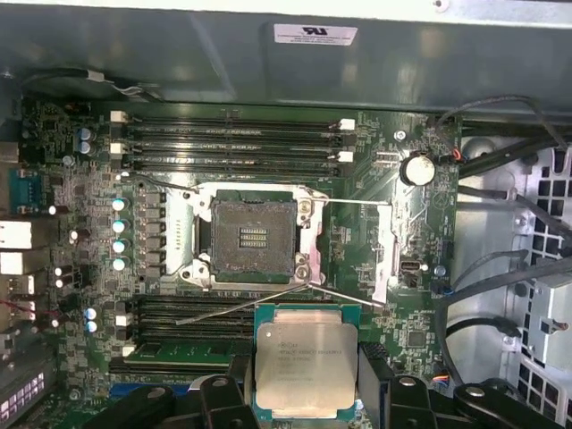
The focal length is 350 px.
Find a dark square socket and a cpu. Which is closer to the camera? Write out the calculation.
Dark square socket: pixel (253, 238), depth: about 25.0 cm
Cpu: pixel (304, 361), depth: about 14.5 cm
Depths: 14.5 < 25.0
Answer: cpu
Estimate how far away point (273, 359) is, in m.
0.144
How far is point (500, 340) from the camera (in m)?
0.278
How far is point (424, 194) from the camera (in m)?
0.252
